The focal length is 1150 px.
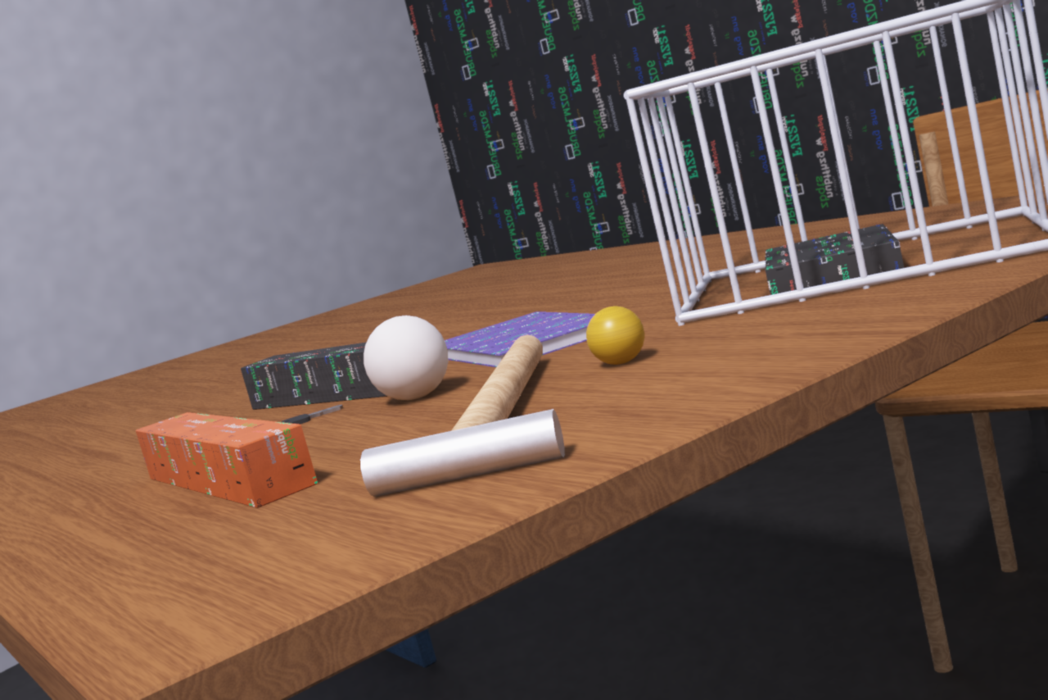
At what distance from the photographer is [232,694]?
461 mm

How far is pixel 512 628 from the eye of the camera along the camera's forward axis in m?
2.434

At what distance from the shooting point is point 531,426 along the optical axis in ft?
2.027

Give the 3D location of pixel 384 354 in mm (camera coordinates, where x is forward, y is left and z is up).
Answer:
(878, 107, -3)

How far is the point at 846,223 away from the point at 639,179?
8.737 feet

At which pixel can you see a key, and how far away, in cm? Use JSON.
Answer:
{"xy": [308, 417], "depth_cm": 93.2}

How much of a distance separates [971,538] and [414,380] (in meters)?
1.762

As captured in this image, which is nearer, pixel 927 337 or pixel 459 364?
pixel 927 337

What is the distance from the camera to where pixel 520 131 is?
420.7 cm

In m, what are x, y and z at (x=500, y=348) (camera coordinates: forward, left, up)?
(0.978, 0.020, 0.001)

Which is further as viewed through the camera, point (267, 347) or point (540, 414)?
point (267, 347)

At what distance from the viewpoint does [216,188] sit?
3632 mm

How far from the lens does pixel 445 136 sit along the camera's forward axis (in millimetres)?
4428

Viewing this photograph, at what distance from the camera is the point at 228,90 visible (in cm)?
370.2

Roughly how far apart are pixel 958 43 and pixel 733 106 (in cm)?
290.5

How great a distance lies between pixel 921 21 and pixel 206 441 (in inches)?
23.19

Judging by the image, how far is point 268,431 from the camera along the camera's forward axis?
705 millimetres

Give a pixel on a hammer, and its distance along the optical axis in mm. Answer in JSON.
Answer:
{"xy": [472, 436], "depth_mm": 624}

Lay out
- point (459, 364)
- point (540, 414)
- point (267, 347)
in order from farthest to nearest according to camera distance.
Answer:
1. point (267, 347)
2. point (459, 364)
3. point (540, 414)
